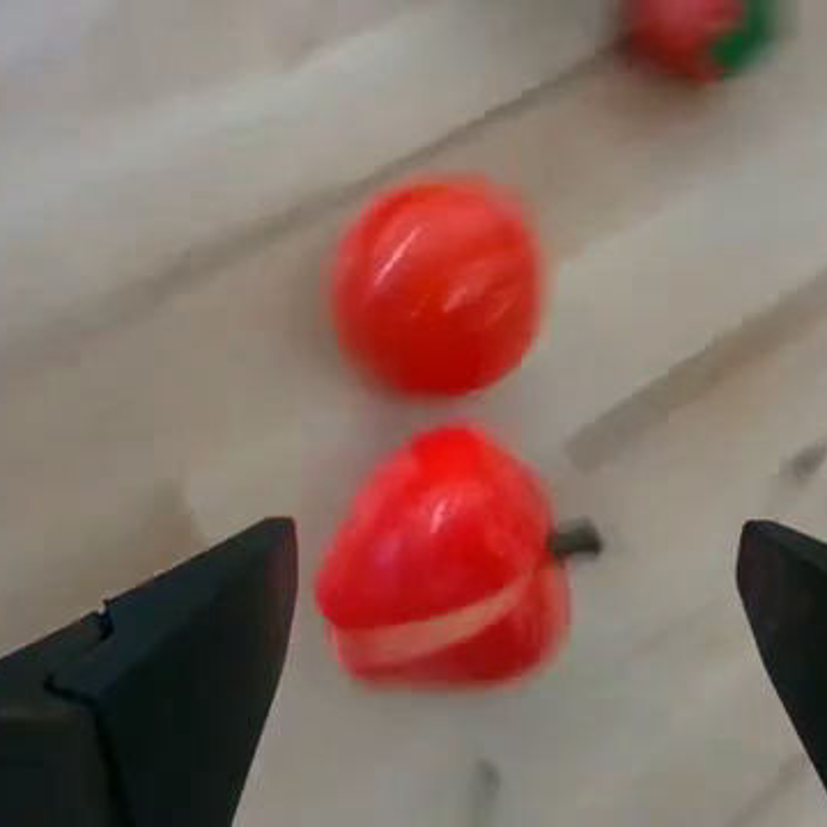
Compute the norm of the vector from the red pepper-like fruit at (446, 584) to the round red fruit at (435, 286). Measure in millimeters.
Around 65 millimetres
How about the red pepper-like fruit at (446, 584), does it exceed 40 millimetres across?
Yes
